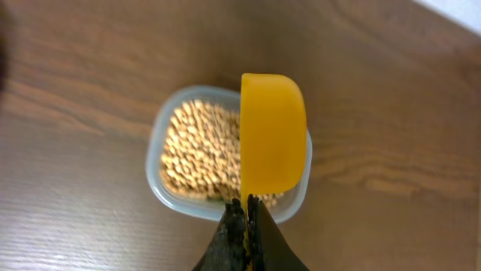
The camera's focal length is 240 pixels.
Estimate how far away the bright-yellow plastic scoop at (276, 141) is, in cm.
10.9
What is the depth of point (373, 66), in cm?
39.9
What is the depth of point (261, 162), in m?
0.102
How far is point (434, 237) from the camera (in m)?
0.415
